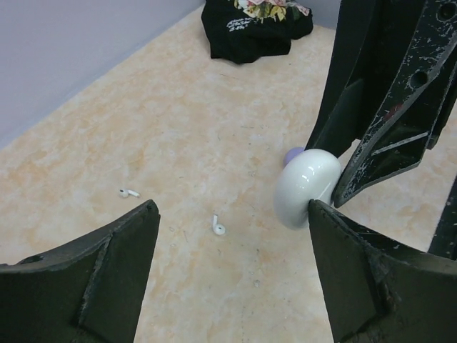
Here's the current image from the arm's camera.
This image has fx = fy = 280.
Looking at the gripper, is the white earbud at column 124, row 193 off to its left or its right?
Left.
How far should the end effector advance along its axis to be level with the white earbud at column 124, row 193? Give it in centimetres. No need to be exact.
18 cm.
